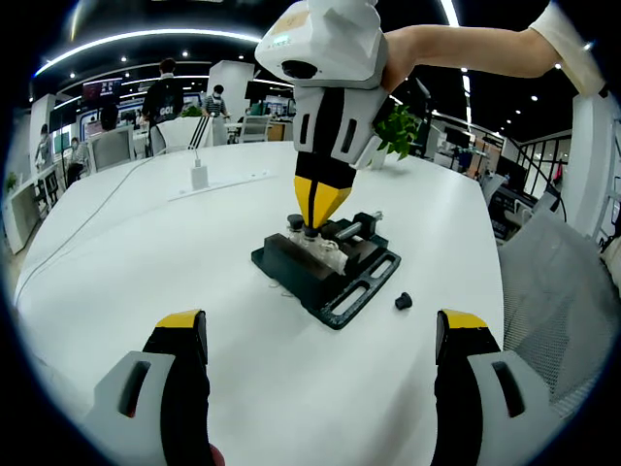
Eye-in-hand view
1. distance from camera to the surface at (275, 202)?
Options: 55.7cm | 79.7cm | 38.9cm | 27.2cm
38.9cm
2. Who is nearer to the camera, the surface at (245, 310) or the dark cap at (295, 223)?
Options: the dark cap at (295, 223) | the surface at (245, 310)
the surface at (245, 310)
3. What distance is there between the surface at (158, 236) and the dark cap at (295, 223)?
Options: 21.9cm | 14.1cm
21.9cm
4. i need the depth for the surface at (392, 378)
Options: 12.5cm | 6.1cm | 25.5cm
12.5cm
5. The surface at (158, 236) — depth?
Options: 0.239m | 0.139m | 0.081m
0.239m
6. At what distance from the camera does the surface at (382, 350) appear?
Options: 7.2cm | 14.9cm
14.9cm
